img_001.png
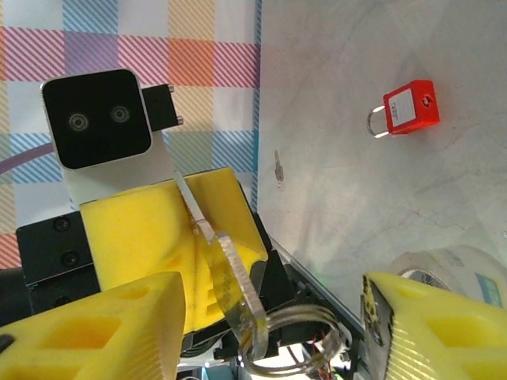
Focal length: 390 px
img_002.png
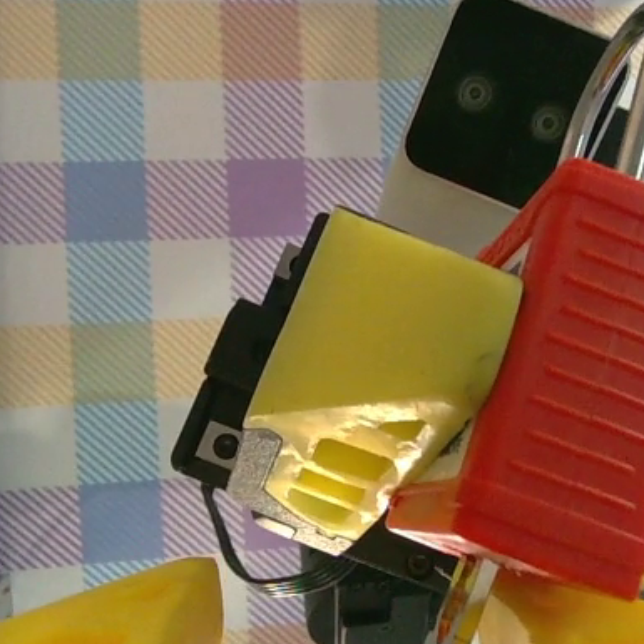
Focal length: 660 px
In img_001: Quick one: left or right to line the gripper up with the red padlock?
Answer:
right
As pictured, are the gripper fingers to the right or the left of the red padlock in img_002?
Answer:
left
